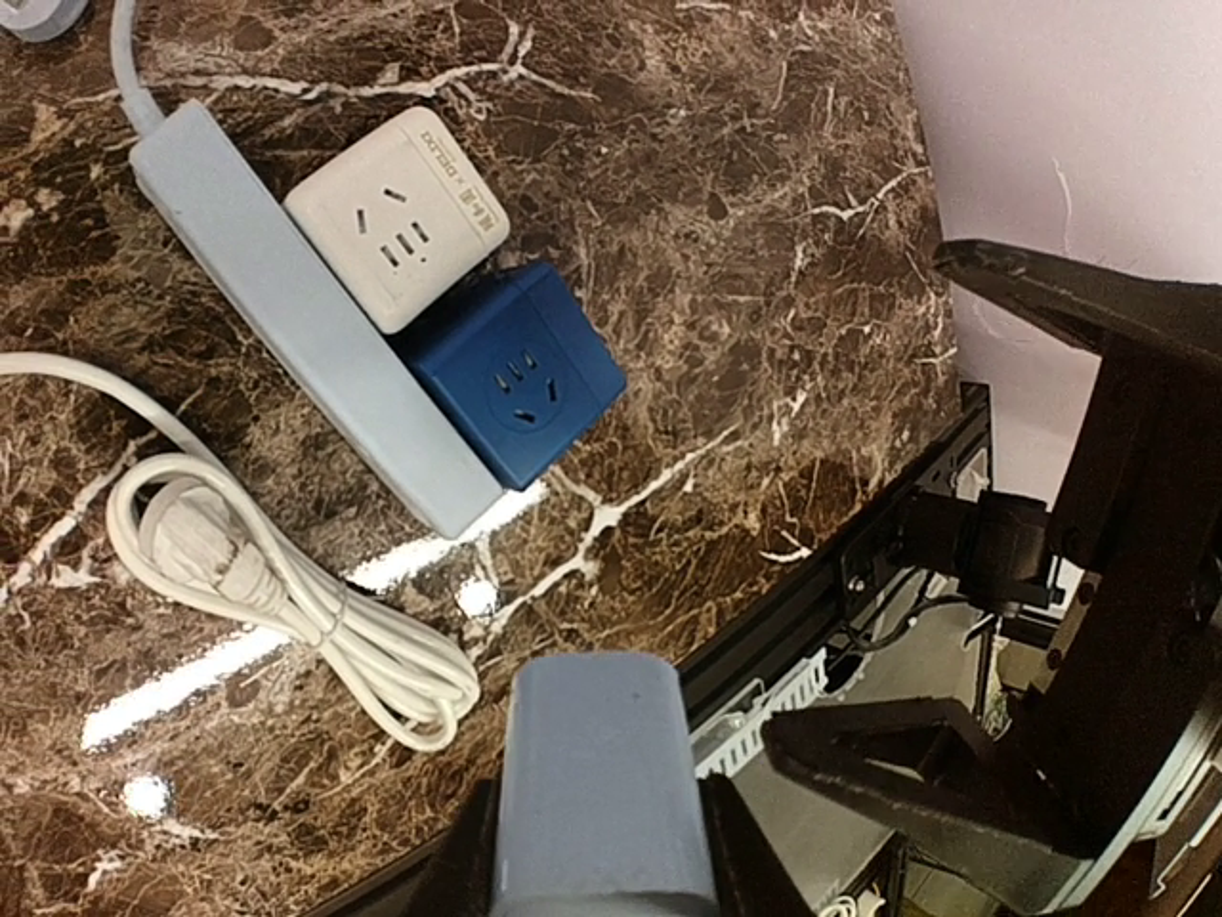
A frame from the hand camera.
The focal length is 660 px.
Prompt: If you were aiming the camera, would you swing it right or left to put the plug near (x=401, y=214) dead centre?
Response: Left

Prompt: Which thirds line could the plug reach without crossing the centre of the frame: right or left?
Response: Left

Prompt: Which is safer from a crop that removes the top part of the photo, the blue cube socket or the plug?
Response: The blue cube socket

